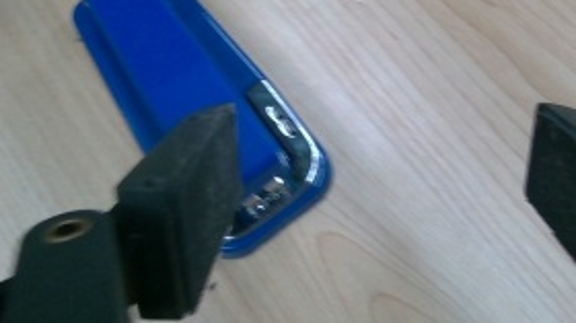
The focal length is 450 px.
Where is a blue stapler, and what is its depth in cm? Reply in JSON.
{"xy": [175, 66], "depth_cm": 16.3}
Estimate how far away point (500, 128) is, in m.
0.19
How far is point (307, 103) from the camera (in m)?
0.19
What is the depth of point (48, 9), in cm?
20.7
